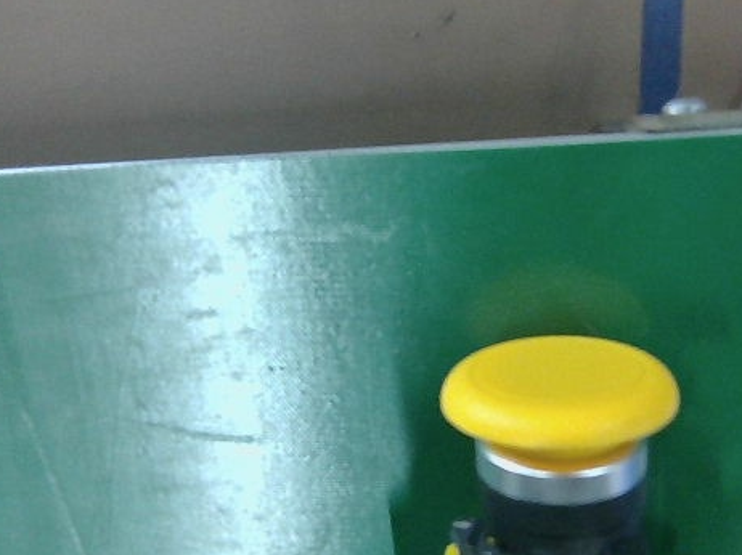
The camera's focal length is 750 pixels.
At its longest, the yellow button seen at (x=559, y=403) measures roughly 41 millimeters.
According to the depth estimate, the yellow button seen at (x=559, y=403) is 124 millimeters from the camera.
